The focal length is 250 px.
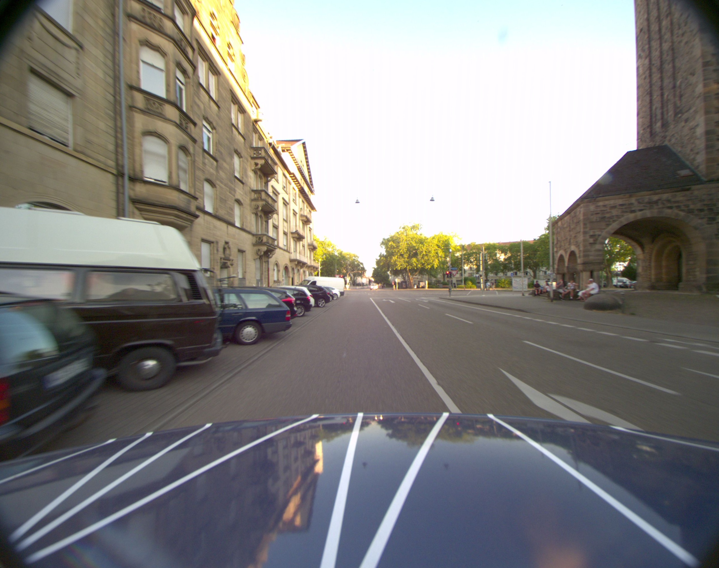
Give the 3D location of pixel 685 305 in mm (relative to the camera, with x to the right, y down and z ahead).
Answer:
(15491, 871, 12062)

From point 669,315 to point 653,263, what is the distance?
1292 cm

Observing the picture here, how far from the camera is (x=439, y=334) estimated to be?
7.95 m

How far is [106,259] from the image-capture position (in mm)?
3469

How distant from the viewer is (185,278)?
3.88 metres

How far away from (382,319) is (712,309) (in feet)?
45.7

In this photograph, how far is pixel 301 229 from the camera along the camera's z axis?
3367 cm

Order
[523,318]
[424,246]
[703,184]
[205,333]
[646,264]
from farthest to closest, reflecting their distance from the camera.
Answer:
[424,246]
[646,264]
[703,184]
[523,318]
[205,333]

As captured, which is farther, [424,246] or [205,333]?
[424,246]

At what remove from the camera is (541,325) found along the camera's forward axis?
31.2 feet

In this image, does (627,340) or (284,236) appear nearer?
(627,340)

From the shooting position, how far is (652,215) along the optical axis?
15.3 m

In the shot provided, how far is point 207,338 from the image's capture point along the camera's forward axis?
152 inches

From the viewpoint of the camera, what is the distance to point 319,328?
9969 millimetres

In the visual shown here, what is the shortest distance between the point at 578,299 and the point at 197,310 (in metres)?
20.7

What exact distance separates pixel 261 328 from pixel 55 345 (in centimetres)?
421

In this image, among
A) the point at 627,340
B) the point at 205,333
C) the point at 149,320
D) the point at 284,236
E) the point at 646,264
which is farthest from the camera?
the point at 284,236

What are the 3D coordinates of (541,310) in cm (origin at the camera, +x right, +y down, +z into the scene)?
(957, 125, 1341)

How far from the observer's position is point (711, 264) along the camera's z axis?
14.3 m

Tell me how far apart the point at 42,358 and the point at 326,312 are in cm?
1380

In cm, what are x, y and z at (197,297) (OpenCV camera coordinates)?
(-251, 16, 388)

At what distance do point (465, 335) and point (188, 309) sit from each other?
23.2 feet

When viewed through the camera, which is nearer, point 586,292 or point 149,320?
point 149,320
